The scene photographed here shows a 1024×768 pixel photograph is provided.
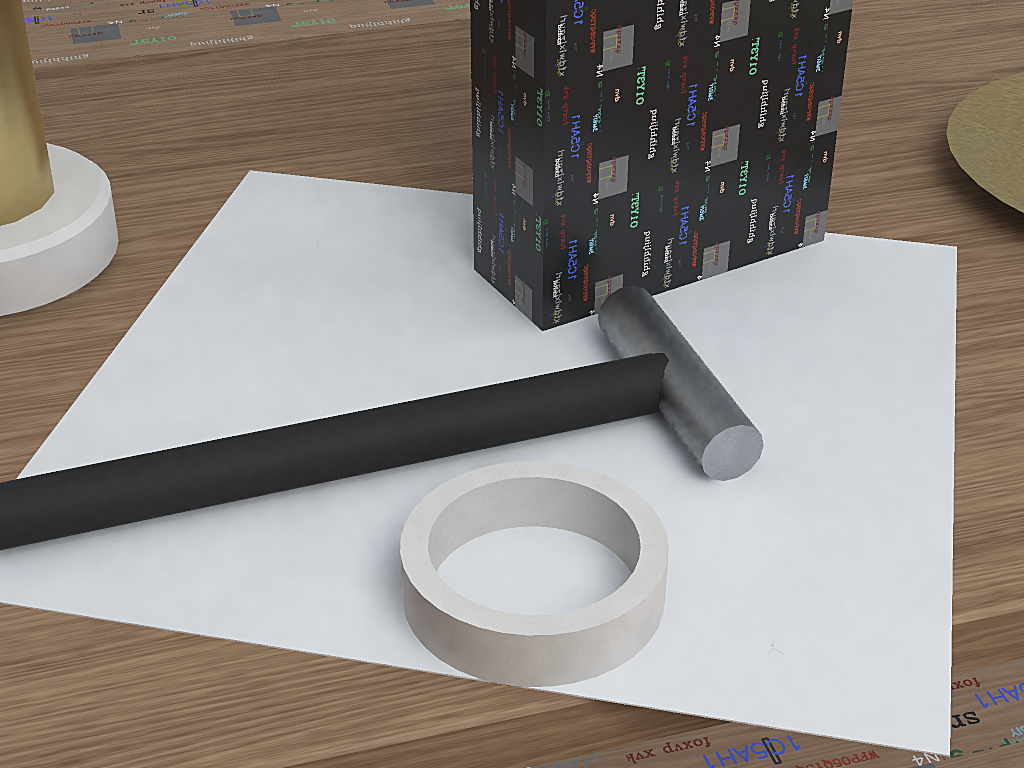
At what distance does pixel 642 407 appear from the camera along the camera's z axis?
690mm

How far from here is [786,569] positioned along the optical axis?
24.58 inches

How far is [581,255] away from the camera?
746mm

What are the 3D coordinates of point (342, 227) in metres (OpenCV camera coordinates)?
(-0.084, -0.078, 0.836)

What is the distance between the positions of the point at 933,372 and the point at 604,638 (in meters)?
0.240

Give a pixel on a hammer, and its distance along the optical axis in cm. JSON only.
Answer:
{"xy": [406, 435], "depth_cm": 65.9}

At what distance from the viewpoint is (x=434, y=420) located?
0.663 m

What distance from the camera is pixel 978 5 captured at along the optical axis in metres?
1.073

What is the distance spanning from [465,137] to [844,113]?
0.214m

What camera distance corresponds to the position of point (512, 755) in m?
0.576

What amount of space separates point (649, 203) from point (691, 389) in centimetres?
11.2

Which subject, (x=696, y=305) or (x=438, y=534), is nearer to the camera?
(x=438, y=534)

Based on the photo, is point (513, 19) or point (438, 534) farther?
point (513, 19)

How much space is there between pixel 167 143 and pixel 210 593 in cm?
37.3

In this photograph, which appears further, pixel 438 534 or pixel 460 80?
pixel 460 80

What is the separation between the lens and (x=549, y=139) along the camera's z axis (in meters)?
0.703

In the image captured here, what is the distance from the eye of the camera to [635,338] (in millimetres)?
713

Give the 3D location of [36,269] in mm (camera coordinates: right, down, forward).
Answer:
(-215, -52, 759)
